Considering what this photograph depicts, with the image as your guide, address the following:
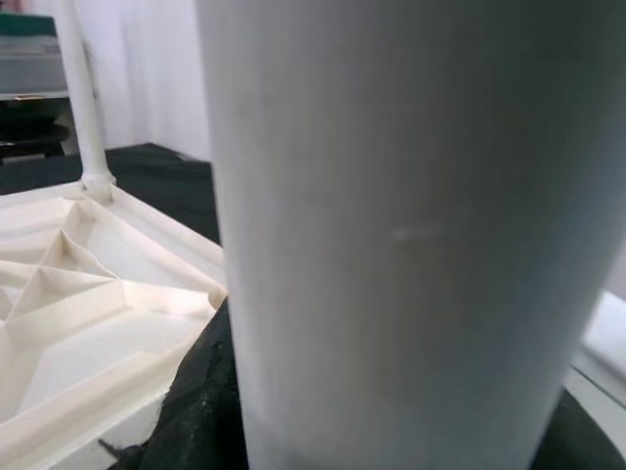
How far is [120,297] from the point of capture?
0.39m

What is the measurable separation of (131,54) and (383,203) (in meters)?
1.10

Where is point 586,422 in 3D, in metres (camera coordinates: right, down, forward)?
(0.039, 0.027, 0.058)

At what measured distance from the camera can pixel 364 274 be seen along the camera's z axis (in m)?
0.05

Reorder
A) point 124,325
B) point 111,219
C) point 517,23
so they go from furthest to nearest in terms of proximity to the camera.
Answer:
point 111,219
point 124,325
point 517,23

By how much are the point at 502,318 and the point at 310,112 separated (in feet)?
0.11

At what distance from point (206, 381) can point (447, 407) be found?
3.7cm

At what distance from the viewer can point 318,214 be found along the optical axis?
0.159ft

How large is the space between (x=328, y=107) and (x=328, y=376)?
0.04 metres

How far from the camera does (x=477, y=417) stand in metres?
0.06

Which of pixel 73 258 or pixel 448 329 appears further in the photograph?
pixel 73 258

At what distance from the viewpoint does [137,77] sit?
967 mm

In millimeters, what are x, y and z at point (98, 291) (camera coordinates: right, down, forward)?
(-213, 54, 384)

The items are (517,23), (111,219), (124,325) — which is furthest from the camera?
(111,219)

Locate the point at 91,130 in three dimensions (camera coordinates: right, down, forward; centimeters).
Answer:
(-36.3, -16.6, 63.3)

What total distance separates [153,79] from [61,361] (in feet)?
2.62

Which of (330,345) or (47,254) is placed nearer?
(330,345)

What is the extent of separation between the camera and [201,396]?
0.06 meters

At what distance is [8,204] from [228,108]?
625 millimetres

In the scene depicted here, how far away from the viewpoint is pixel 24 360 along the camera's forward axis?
310 mm

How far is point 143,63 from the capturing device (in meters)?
0.94

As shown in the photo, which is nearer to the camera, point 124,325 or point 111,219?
point 124,325

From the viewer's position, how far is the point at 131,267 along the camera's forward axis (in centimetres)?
45.7
